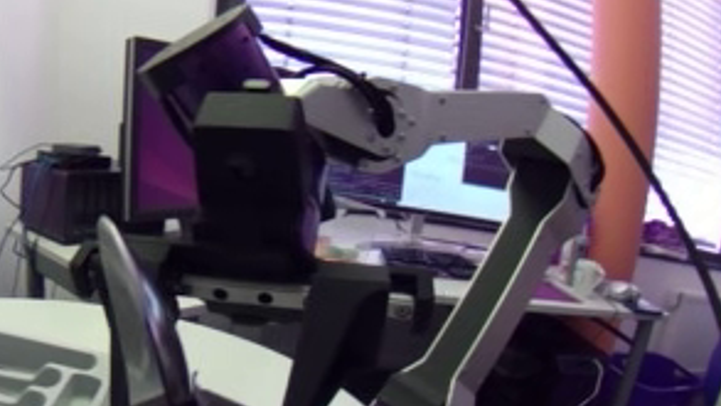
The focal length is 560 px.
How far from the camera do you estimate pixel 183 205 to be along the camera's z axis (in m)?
1.384

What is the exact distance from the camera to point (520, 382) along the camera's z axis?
1834mm

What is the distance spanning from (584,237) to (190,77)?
1866 millimetres

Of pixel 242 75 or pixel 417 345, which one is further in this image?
pixel 417 345

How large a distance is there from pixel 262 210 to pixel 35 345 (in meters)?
0.587

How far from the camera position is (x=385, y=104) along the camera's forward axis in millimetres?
340

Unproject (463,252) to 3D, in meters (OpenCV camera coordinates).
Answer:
(0.376, 0.167, 1.981)

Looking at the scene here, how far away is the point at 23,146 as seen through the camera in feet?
5.435

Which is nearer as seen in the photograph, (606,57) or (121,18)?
(121,18)

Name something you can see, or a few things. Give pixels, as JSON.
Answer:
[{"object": "spoon", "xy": [136, 323]}]

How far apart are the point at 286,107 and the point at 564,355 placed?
5.470 ft

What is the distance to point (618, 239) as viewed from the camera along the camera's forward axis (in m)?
2.198

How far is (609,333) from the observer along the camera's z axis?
6.450ft

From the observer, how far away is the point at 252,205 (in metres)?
0.234

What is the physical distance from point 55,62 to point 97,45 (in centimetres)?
18.4

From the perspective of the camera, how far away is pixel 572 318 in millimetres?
1922

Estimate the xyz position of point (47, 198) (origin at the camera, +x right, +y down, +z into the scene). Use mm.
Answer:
(-802, -24, 1283)

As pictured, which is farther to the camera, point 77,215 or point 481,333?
point 77,215
